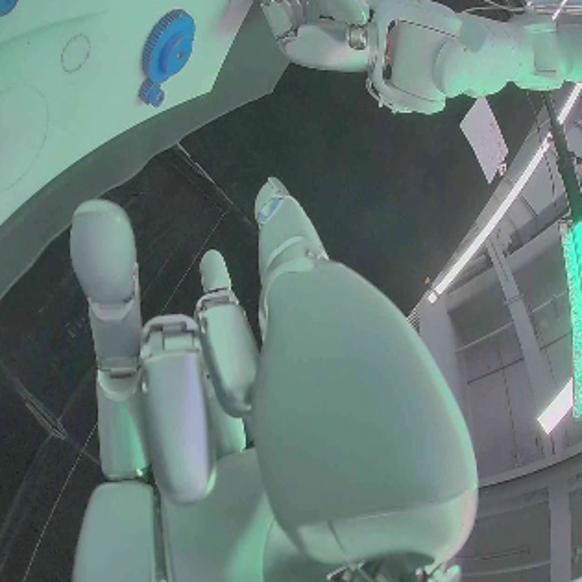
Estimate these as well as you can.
> Which one's nearer, pixel 446,130 or pixel 460,298?
Pixel 446,130.
> If I'm looking through this camera, how far away is pixel 305,191? No need to be exact. Spell it out.
One hundred centimetres.
> How long would a straight line from pixel 233,207 to pixel 388,233 be? No need to be exact. Spell it out.
Sixty-nine centimetres.
> At what distance from the camera does pixel 388,233 appear? No need to be exact. Spell it out.
One hundred nine centimetres.
> please estimate depth for pixel 181,113
No need to be exact. Spell it out.
Thirty-one centimetres.
> Looking at this photo, is pixel 233,207 farther from the camera than pixel 154,283? Reply YES or NO.
YES.
> Pixel 154,283 from pixel 460,298, distance? No need to be exact. Spell it out.
Two hundred eighty-seven centimetres.
